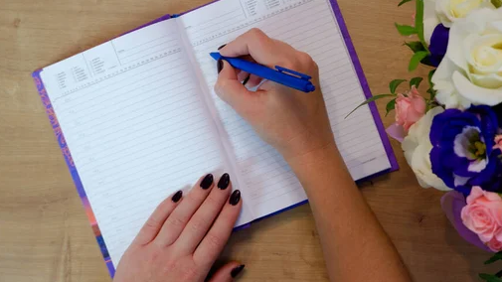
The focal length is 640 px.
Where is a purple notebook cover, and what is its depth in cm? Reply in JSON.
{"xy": [351, 54], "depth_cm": 63.4}
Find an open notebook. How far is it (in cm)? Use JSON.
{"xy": [182, 117], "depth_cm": 62.3}
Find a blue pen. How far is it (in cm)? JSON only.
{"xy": [270, 72], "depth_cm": 56.3}
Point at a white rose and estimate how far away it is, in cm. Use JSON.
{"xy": [490, 59], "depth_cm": 39.2}
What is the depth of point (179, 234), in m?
0.61
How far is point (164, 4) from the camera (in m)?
0.64
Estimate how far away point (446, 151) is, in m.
0.41
